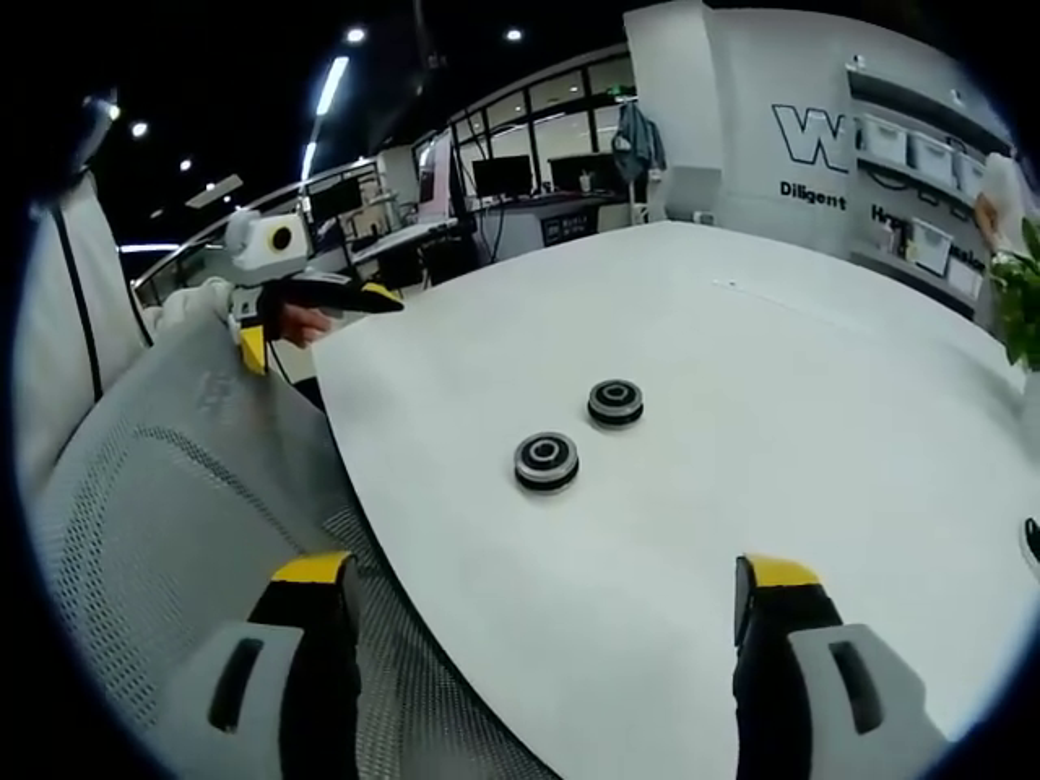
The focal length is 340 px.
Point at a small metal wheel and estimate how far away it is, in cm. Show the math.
Location: (546, 455)
Edge pixels: (515, 462), (577, 462)
Apparent span = 577 − 515 = 62 px
True span ≈ 4.0 cm
Distance from the camera = focal length × true span / apparent span = 340 × 4.0 / 62 = 21.9 cm
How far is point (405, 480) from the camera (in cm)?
24.3
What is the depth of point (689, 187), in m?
1.912
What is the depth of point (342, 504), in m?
0.259
